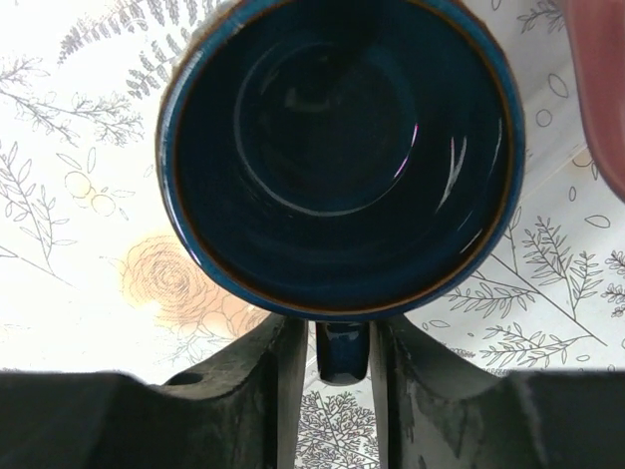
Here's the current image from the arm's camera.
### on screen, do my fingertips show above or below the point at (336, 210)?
Below.

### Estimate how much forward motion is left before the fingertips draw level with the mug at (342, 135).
About 32 millimetres.

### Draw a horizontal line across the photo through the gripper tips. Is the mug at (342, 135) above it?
Yes.

